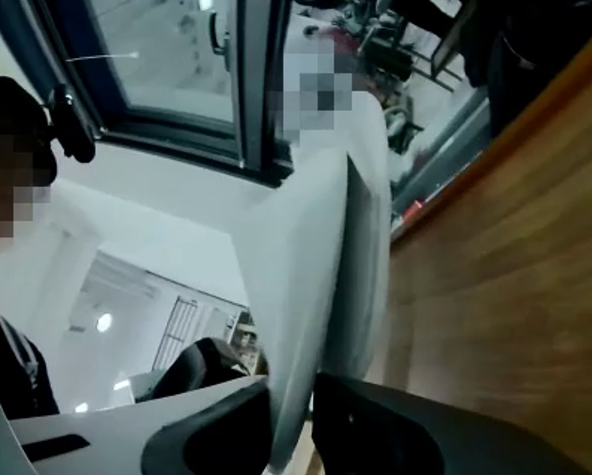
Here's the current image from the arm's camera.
Comparing how far the surface at x=151, y=223 and the surface at x=197, y=372 are from the camera, the farther is the surface at x=151, y=223.
The estimated depth of the surface at x=245, y=188 from the camera is eight hundred ninety-seven millimetres.
The distance between the lens and the surface at x=457, y=123 is six hundred five millimetres.
From the camera's viewpoint, the closer of the surface at x=372, y=275 and the surface at x=178, y=97 is the surface at x=372, y=275.
From the viewpoint of this photo, the surface at x=203, y=245 is one thousand thirty-five millimetres away.
